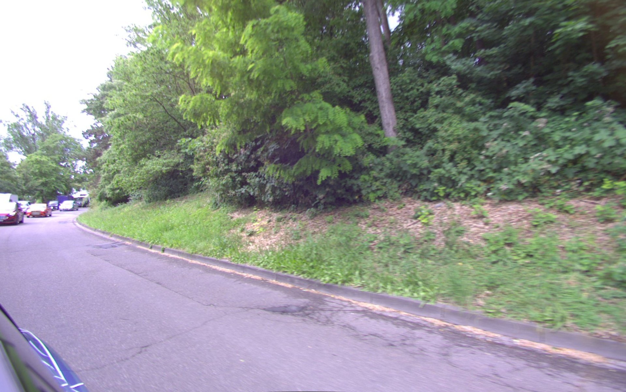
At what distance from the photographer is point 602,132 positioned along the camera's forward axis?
4974mm

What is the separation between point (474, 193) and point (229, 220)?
6989mm

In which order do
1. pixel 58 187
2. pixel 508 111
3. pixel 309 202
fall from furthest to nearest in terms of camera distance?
pixel 58 187, pixel 309 202, pixel 508 111

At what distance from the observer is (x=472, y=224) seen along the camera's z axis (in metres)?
5.61

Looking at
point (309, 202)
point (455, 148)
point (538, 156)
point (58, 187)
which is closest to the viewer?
point (538, 156)

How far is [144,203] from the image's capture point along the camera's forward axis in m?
22.5

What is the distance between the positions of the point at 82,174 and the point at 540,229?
8640cm

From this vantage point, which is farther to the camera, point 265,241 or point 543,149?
point 265,241

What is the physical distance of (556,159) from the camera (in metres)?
5.79

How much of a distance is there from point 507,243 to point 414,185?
9.00ft

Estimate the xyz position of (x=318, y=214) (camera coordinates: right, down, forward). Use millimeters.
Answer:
(254, 484, 8317)

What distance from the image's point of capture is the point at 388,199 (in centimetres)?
774

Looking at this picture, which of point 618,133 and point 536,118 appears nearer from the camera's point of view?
point 618,133

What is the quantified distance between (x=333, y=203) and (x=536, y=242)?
4525mm

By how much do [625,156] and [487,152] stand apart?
1.95m

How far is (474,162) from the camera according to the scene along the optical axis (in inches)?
264

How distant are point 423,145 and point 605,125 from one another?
3447 millimetres

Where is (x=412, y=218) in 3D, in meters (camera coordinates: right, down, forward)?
(2.07, 0.45, 6.48)

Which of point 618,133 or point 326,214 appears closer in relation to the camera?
point 618,133

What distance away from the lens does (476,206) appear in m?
6.19

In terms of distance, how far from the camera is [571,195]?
5458mm

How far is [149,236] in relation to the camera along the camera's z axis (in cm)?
1089

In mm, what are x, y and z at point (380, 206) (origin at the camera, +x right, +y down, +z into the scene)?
(1665, 267, 7517)
